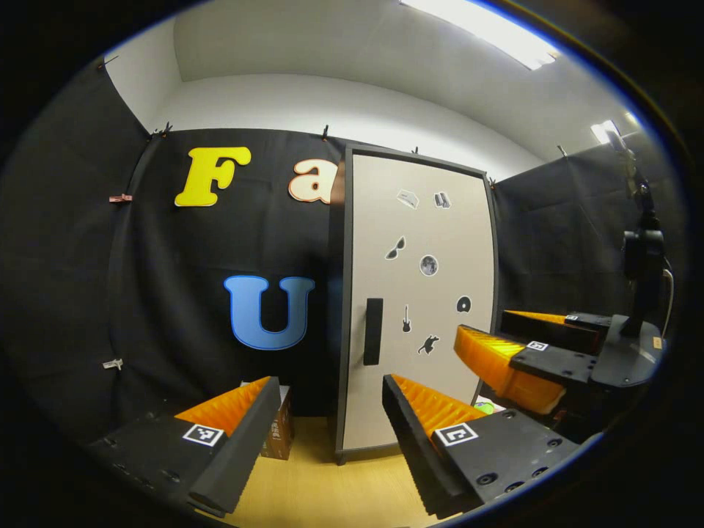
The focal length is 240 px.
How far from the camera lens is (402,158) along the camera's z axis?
0.495 meters

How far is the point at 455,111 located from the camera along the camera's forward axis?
1499mm

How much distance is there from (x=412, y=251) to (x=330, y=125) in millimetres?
1042

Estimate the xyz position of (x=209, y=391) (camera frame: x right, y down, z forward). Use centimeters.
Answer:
(-54.7, 57.8, 66.6)

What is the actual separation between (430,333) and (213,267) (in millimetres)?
749

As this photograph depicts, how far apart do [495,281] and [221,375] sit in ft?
3.181

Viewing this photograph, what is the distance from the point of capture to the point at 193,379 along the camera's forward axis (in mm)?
649

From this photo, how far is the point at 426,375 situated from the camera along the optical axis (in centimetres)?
45.6

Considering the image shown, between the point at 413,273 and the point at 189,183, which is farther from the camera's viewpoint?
the point at 189,183

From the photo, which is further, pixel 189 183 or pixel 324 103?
pixel 324 103

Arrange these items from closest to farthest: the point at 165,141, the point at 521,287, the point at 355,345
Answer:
the point at 355,345 < the point at 165,141 < the point at 521,287

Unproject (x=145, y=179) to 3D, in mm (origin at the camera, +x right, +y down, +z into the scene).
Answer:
(-883, -431, 657)

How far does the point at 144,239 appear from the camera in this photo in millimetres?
640

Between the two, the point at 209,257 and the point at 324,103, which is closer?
the point at 209,257

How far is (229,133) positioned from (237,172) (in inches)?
11.19

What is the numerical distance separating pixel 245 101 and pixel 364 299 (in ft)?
4.436

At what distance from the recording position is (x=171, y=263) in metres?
0.684

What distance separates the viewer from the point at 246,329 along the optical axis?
766 millimetres

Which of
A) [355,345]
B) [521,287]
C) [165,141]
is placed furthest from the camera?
[521,287]

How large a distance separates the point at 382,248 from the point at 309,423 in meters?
0.745

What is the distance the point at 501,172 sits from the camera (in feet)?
4.671

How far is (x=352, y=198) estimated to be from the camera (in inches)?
18.39

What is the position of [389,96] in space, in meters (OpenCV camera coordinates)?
(0.312, -1.394, 1.295)
